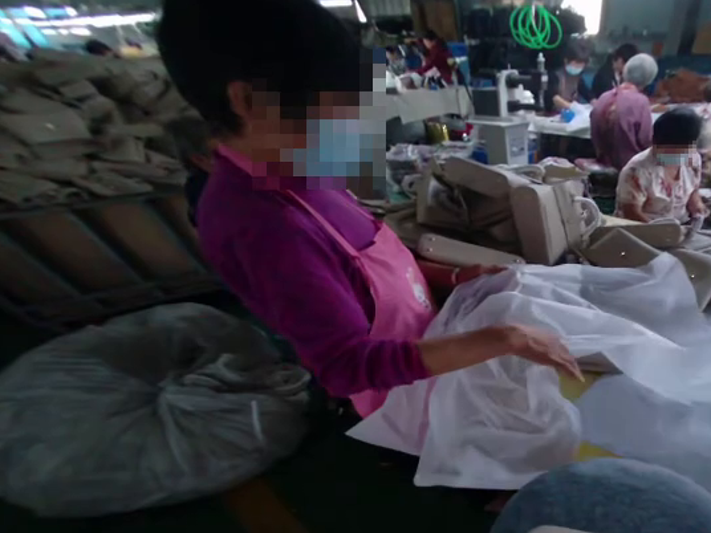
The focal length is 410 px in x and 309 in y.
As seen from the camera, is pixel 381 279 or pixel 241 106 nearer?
pixel 241 106

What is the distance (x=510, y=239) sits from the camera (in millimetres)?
1036

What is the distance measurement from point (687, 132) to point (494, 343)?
162.9cm

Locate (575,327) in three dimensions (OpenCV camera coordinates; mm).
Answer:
(360, 126, 645)

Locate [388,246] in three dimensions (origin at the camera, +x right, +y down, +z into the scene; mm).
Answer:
(54, -45, 771)

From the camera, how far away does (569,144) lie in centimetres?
365.6

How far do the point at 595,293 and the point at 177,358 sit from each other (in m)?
1.757

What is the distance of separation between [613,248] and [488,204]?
354 millimetres

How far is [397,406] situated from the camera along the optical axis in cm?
75.3

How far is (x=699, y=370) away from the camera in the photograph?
58.1 cm

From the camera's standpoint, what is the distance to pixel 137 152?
8.251 feet

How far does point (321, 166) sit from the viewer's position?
658 mm

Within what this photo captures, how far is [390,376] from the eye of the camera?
545 mm

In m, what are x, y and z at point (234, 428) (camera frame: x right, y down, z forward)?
(-0.419, 0.752, 1.598)

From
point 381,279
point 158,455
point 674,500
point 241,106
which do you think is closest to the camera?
point 674,500

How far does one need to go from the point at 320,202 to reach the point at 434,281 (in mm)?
316

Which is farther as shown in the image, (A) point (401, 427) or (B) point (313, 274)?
(A) point (401, 427)

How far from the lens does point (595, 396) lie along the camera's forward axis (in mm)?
636

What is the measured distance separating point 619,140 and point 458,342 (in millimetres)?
2541

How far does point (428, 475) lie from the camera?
1.907 feet

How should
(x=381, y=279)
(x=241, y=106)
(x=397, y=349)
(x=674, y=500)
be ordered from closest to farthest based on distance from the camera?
(x=674, y=500) < (x=397, y=349) < (x=241, y=106) < (x=381, y=279)

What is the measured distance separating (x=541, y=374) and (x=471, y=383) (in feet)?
0.407
